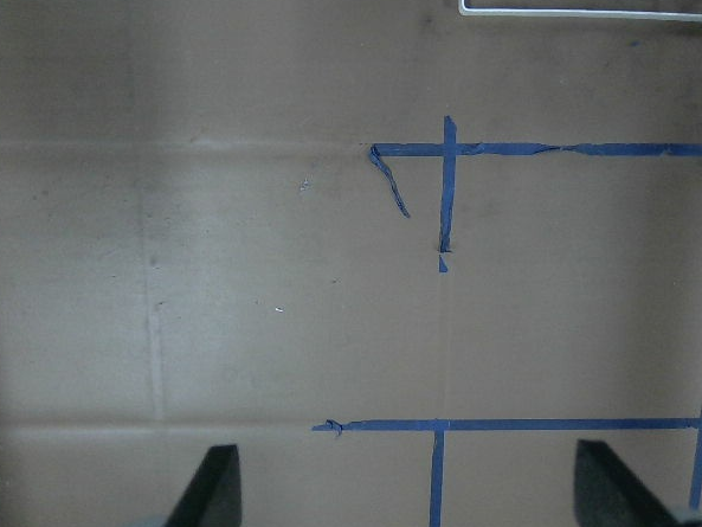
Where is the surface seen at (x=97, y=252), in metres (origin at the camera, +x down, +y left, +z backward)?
(-0.009, 0.209, -0.459)

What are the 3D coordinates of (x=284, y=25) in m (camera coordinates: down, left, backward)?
(-0.185, 0.051, -0.423)

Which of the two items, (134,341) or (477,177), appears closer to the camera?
(477,177)

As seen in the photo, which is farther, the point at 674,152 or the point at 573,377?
the point at 573,377

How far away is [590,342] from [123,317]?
0.400 m

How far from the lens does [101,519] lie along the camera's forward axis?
50.7 centimetres

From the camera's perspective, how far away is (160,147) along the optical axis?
0.442m

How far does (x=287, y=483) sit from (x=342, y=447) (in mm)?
62

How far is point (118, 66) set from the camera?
430mm

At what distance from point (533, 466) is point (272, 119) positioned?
378mm

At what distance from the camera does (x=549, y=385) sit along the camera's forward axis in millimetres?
477

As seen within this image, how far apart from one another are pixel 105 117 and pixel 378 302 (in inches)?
10.42

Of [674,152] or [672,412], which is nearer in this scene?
[674,152]

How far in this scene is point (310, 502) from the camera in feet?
1.645

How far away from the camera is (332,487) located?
49.8 centimetres

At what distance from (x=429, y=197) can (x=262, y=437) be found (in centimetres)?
25.6

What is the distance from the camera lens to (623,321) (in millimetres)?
465

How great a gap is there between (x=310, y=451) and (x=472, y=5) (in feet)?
1.302

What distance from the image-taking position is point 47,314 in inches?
18.48

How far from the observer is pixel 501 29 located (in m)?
0.421

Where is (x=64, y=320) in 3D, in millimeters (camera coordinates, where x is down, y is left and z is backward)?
(48, 242, -471)
